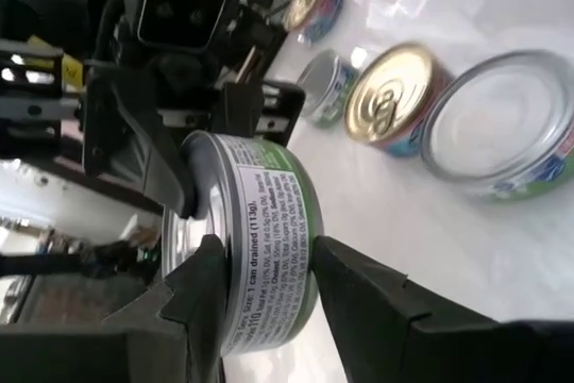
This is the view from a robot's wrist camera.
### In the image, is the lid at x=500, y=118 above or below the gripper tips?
Above

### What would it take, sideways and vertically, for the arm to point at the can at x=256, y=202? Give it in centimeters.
Left by 0.6 cm and up by 1.7 cm

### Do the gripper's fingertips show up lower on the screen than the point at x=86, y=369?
No

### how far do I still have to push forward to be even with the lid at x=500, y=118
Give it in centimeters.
10.6 cm

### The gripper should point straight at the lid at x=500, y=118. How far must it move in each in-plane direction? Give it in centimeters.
Right by 14.0 cm and up by 2.7 cm

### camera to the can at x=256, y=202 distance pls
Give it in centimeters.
10.2 cm

